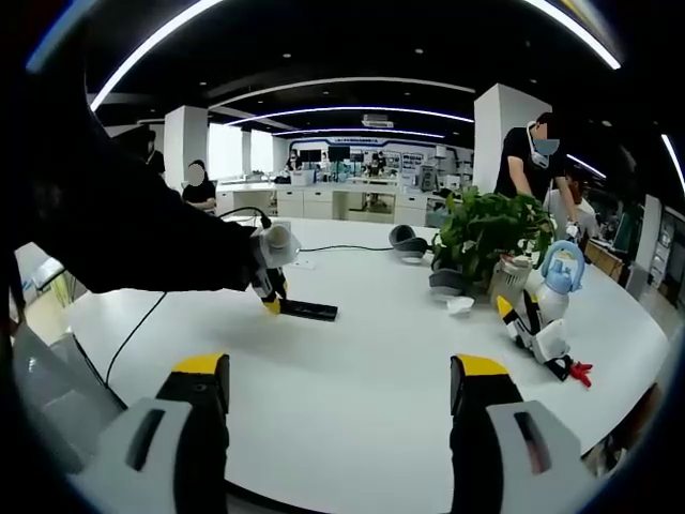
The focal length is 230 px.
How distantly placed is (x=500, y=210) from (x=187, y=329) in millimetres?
810

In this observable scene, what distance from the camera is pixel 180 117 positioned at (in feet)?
7.79

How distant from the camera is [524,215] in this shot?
44.9 centimetres

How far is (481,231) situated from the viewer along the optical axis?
48.5 centimetres

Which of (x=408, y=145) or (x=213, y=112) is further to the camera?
(x=408, y=145)

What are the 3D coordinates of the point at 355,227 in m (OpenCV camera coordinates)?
(0.075, -0.153, 1.117)

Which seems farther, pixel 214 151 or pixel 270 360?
pixel 214 151

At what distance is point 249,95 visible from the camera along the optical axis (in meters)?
2.57

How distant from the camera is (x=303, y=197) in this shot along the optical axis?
257.4 centimetres

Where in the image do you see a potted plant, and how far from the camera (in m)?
(489, 236), 0.476 m

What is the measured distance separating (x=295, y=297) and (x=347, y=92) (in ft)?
11.10

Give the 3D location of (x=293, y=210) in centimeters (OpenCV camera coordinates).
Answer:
(-56.6, -57.8, 265.5)

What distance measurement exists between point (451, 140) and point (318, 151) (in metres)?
2.79

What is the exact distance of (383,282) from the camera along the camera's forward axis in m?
0.61

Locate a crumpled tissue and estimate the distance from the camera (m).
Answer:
(460, 305), 0.455 m

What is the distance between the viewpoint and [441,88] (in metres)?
2.11

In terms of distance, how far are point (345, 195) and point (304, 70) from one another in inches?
70.10

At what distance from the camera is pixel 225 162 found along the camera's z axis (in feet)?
12.88

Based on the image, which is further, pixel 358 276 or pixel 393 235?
pixel 393 235
